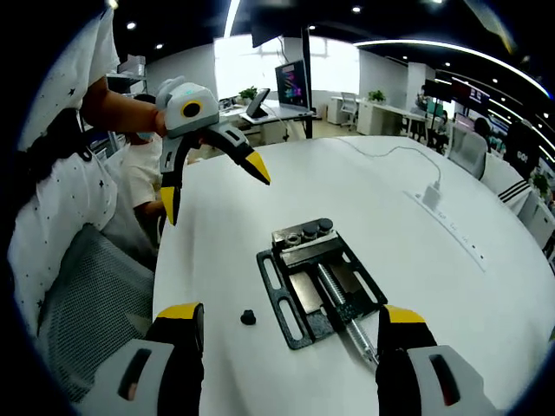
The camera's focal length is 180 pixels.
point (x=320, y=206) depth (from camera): 36.4 cm
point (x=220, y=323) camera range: 19.6 cm
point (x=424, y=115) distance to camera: 255.1 cm
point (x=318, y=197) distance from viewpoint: 38.8 cm
